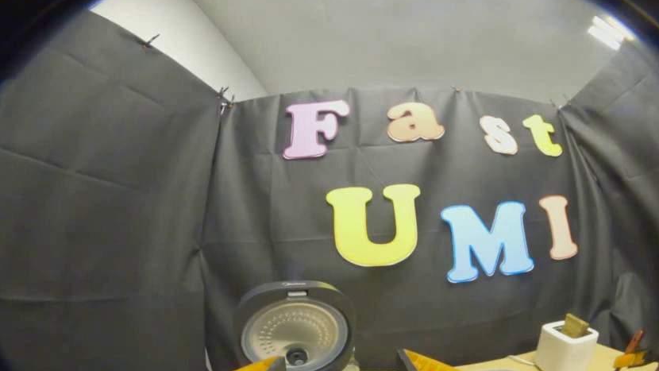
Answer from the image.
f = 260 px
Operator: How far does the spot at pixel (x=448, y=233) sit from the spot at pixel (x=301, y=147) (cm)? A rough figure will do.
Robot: ~75 cm
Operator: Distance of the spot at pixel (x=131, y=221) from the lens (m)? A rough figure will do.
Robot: ~0.67 m
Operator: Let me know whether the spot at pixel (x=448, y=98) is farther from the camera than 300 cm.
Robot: no
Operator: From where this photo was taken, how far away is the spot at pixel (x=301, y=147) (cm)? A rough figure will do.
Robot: ~115 cm
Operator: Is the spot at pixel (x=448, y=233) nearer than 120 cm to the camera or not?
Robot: yes
